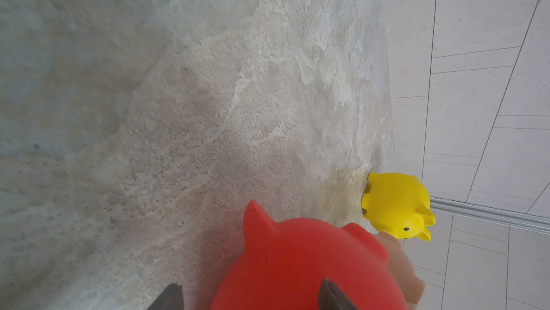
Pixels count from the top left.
Along the tool's pointing axis, how far past the tip is the yellow piggy bank?
A. 18 cm
B. 26 cm
B. 26 cm
How far laterally do the gripper fingers have to travel to be aligned with the yellow piggy bank?
A. left: 25 cm
B. right: 25 cm
B. right: 25 cm
